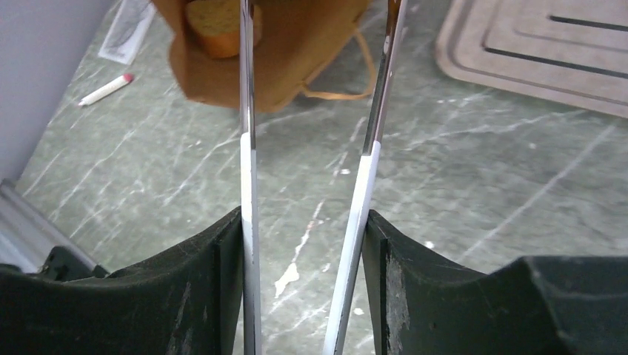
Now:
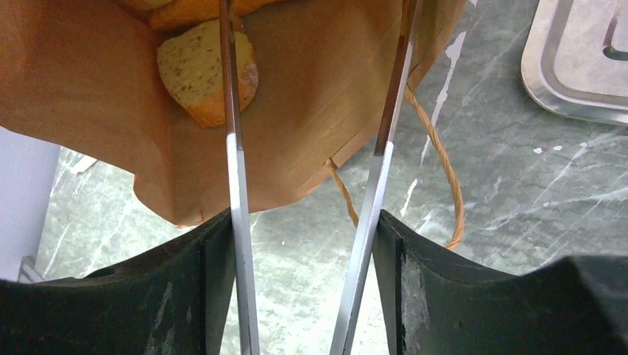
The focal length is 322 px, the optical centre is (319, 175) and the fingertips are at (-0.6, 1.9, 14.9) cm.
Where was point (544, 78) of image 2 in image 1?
[448, 57]
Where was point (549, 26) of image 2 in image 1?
[453, 27]
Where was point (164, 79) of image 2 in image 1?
[190, 20]
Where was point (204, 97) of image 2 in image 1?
[220, 33]
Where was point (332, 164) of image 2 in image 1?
[303, 84]
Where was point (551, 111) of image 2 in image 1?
[451, 76]
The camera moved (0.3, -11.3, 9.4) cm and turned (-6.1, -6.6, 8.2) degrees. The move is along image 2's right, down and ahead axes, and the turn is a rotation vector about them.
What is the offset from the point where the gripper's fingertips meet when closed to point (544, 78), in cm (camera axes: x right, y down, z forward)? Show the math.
In image 1: (448, 57)
Lens distortion: small
With the camera's turn undone = (448, 57) rotated by (6.1, 6.6, -8.2) degrees = (478, -14)
Disparity in y = -14 − 78 = -92 px
Pixels from centre = -14 − 175 = -189 px
Depth = (focal length × move down − pixels from centre × move ahead) ÷ disparity = (322 × (-11.3) − (-189) × 9.4) ÷ (-92) = (-3638.6 − (-1776.6)) ÷ (-92) = -1862 ÷ (-92) = 20.2 cm
Right of the camera ≈ 14.3 cm
Down from the camera ≈ -6.2 cm
Offset = (right, down, depth) − fingertips = (14.3, -6.2, 20.2) − (-0.6, 1.9, 14.9) = (14.9, -8.1, 5.3) cm
Between the fingers? no
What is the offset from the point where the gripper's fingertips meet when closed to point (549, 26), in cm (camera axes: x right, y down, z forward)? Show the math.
In image 1: (453, 27)
Lens distortion: small
With the camera's turn undone = (453, 27) rotated by (6.1, 6.6, -8.2) degrees = (481, -50)
Disparity in y = -50 − 26 = -76 px
Pixels from centre = -50 − 175 = -225 px
Depth = (focal length × move down − pixels from centre × move ahead) ÷ disparity = (322 × (-11.3) − (-225) × 9.4) ÷ (-76) = (-3638.6 − (-2115)) ÷ (-76) = -1523.6 ÷ (-76) = 20.0 cm
Right of the camera ≈ 14.4 cm
Down from the camera ≈ -9.4 cm
Offset = (right, down, depth) − fingertips = (14.4, -9.4, 20.0) − (-0.6, 1.9, 14.9) = (15.0, -11.3, 5.1) cm
Between the fingers? no
